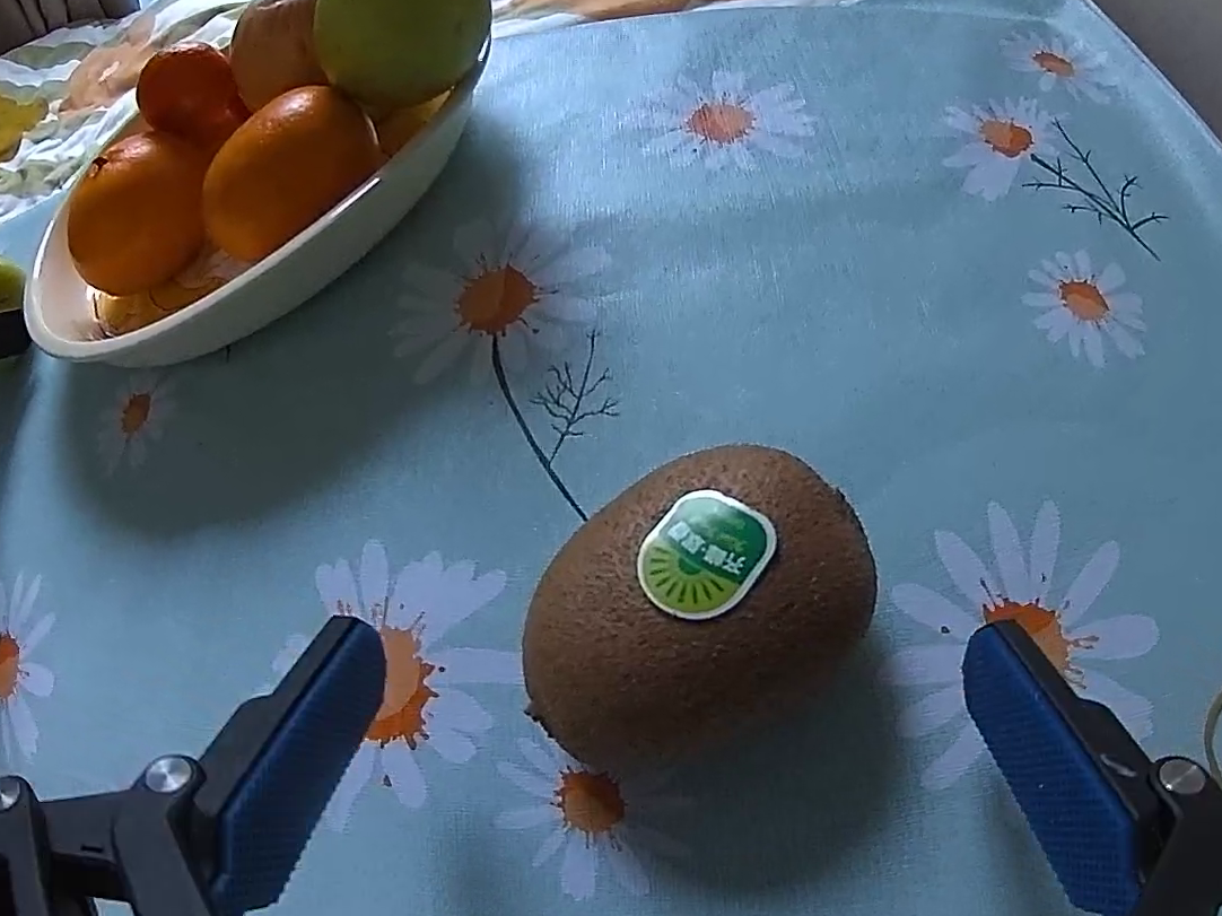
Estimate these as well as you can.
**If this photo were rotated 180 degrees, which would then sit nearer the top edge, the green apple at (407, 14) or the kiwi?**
the kiwi

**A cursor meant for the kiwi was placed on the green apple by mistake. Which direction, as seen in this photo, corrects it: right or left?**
right

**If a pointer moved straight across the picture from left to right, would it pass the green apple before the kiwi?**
yes

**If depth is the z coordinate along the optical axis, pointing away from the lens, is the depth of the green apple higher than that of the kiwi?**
yes

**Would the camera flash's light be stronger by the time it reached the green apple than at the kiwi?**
no

